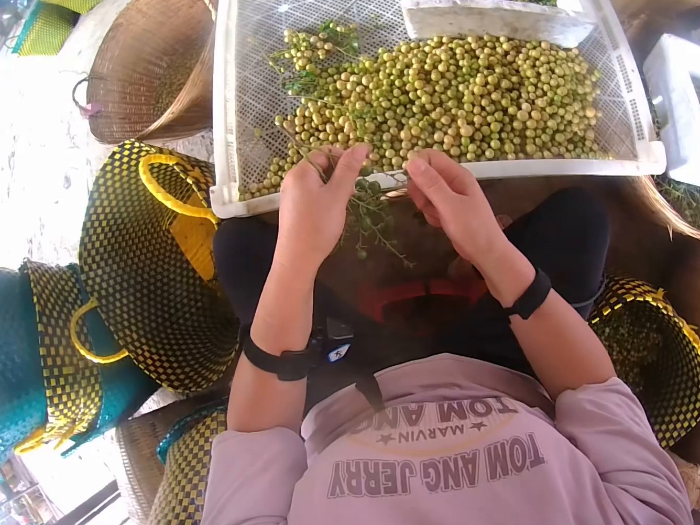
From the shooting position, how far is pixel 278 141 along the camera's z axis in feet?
1.790

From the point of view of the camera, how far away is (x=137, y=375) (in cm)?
83.4

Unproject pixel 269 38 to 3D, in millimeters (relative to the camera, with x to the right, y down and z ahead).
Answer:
(-174, -460, 532)

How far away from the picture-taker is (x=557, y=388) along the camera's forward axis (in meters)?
0.288

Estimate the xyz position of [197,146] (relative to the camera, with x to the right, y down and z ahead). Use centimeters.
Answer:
(-62.2, -47.0, 114.1)

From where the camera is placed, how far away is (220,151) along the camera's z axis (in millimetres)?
529

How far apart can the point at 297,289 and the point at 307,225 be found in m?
0.057

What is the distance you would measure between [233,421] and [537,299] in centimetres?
35.4

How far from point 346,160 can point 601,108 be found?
51.2cm

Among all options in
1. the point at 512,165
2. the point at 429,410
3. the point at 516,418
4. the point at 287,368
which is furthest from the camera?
the point at 512,165

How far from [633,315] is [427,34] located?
41.21 inches

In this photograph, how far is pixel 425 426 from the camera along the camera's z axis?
0.233 m

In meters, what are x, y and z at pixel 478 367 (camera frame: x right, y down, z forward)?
(0.156, 0.128, 0.356)

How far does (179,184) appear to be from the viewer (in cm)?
105.1

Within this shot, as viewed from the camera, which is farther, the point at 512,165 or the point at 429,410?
the point at 512,165

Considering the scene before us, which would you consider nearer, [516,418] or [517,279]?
[516,418]

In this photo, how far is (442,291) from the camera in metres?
0.819

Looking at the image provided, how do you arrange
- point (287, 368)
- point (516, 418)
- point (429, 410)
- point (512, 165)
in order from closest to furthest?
point (516, 418)
point (429, 410)
point (287, 368)
point (512, 165)

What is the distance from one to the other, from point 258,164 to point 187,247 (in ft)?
2.448

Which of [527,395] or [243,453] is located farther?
[527,395]

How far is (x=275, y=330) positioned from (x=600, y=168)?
53.2 cm

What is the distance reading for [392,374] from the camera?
349mm

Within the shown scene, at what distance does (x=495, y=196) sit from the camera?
2.987 ft
